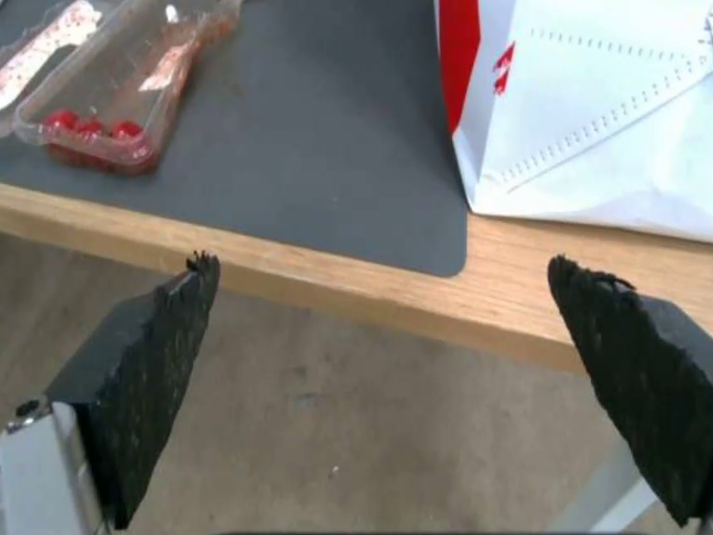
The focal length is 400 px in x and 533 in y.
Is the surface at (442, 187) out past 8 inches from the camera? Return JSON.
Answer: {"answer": true}
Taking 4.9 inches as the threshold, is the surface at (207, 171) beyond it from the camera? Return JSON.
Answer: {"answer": true}
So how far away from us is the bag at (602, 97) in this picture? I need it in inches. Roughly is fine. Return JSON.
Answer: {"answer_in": 9}
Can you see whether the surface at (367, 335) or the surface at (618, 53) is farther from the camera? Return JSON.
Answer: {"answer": "surface at (367, 335)"}
